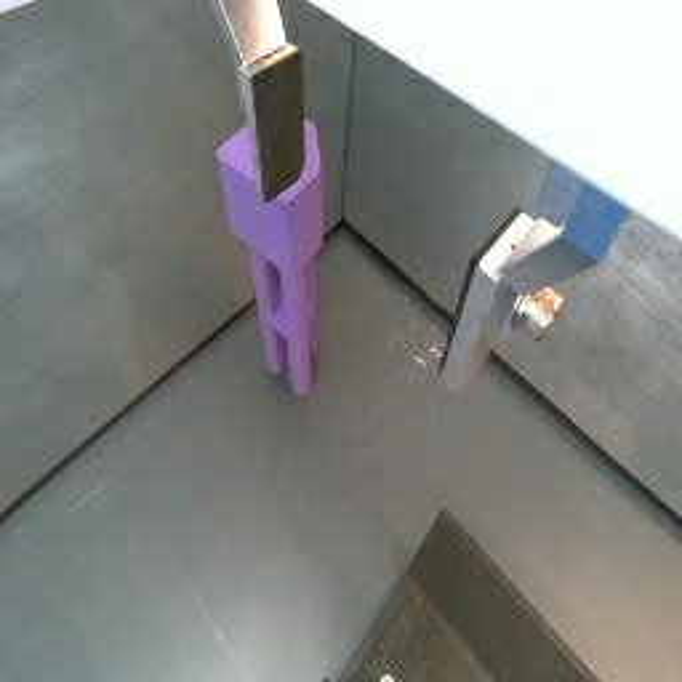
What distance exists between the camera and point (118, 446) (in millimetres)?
309

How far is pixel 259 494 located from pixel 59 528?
5.36 inches

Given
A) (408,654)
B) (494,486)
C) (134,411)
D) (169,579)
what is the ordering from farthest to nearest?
(134,411) > (494,486) > (169,579) > (408,654)

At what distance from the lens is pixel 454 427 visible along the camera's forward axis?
31.7 cm

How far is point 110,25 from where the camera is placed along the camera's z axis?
30.0cm

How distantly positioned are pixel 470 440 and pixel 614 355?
110mm

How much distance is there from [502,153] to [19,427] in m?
0.39

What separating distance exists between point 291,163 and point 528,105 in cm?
9.4

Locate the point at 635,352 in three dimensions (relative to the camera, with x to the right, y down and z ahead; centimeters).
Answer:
(21.1, 0.5, 28.8)

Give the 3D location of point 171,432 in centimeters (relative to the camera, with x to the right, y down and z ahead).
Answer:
(-12.2, 5.1, 31.5)

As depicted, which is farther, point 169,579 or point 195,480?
point 195,480

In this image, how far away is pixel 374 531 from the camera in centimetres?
28.1

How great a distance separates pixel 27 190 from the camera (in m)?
0.28

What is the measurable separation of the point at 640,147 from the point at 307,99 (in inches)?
14.11

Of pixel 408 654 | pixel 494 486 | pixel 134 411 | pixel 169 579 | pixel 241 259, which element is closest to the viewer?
pixel 408 654

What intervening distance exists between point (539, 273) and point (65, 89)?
0.33 m

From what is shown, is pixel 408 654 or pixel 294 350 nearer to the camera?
pixel 408 654

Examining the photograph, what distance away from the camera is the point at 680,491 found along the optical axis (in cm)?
27.5

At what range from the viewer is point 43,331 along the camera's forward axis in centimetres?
28.6

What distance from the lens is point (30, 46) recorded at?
277 millimetres

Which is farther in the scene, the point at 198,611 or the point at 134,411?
the point at 134,411

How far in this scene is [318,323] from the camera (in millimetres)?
363

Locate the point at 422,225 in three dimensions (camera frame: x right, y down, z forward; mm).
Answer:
(79, -79, 368)
